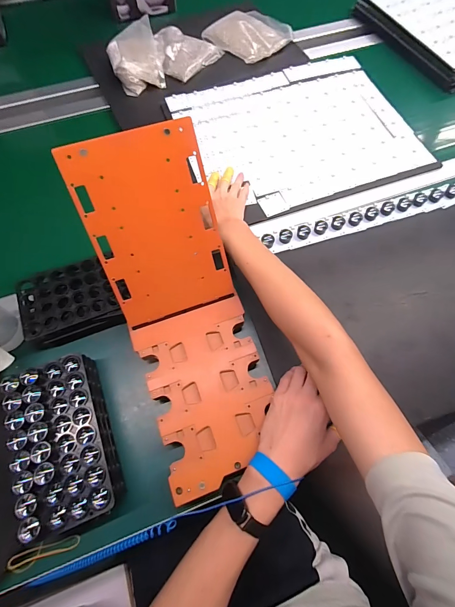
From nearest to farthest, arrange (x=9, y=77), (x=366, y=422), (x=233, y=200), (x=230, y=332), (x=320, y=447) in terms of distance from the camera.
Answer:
(x=366, y=422)
(x=320, y=447)
(x=230, y=332)
(x=233, y=200)
(x=9, y=77)

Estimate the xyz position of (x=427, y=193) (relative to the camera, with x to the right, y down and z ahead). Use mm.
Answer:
(374, -205, 567)

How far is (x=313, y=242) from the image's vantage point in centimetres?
53.4

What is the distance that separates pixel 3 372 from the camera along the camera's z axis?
438mm

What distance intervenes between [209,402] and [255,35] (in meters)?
0.83

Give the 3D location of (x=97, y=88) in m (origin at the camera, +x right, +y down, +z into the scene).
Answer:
(-0.302, -0.498, 0.704)

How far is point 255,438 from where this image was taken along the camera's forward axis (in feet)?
1.28

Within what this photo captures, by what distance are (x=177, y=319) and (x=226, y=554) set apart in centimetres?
28.5

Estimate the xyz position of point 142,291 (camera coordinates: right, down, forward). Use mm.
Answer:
(-117, -16, 416)

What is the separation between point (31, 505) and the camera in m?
0.33

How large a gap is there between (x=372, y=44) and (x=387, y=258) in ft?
1.93

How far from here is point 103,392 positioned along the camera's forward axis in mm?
449

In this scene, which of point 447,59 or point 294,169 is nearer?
point 294,169

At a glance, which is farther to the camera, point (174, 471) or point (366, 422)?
point (174, 471)

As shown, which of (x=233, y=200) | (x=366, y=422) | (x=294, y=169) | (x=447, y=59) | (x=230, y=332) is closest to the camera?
(x=366, y=422)

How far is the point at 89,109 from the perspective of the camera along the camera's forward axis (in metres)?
0.67

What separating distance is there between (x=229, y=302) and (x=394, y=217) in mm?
352

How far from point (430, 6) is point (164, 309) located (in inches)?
39.66

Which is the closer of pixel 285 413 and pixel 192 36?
pixel 285 413

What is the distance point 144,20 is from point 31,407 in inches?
32.95

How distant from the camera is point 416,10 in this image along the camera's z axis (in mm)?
746

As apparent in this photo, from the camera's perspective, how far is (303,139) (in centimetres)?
62.6

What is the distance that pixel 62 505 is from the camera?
34.4 centimetres
